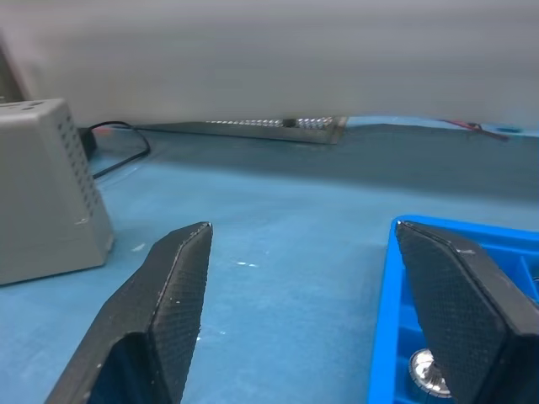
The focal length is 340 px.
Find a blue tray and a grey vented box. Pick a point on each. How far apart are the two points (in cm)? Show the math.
Blue tray: pixel (396, 303), depth ≈ 23.4 cm
Grey vented box: pixel (55, 181), depth ≈ 31.9 cm
Offset in the image plane ≈ 31.2 cm
Depth offset = 31.9 − 23.4 = 8.5 cm
Straight-line distance = √(offset in the image plane² + depth offset²) = √(31.2² + 8.5²) = 32.3 cm
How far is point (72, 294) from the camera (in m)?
0.339
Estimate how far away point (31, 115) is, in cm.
29.3
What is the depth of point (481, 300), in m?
0.065
